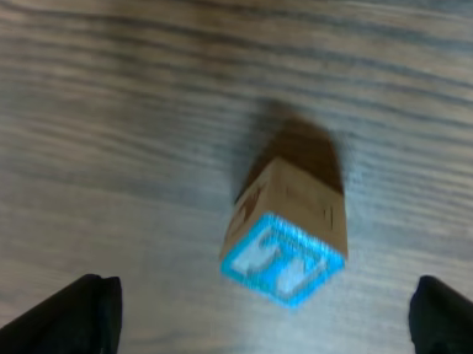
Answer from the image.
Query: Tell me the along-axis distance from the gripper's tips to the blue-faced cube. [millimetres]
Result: 21mm
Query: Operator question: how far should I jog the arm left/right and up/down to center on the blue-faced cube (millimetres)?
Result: right 11mm and up 1mm
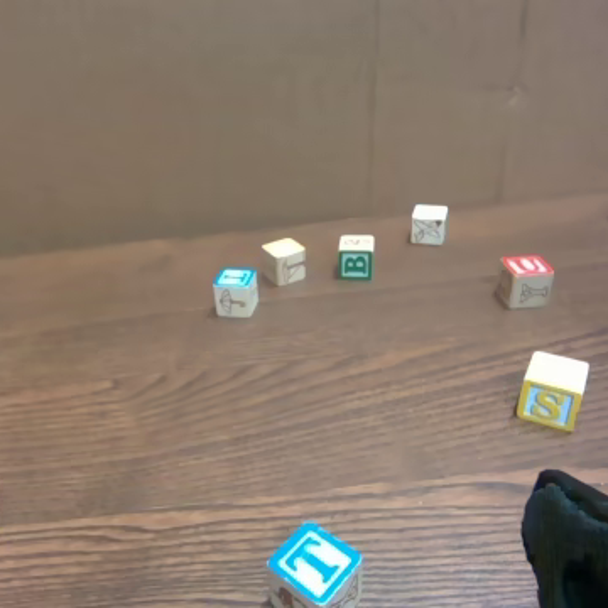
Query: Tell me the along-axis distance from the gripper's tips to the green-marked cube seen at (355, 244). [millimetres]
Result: 397mm
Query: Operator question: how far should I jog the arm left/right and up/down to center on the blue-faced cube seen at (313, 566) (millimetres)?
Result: right 33mm and down 126mm
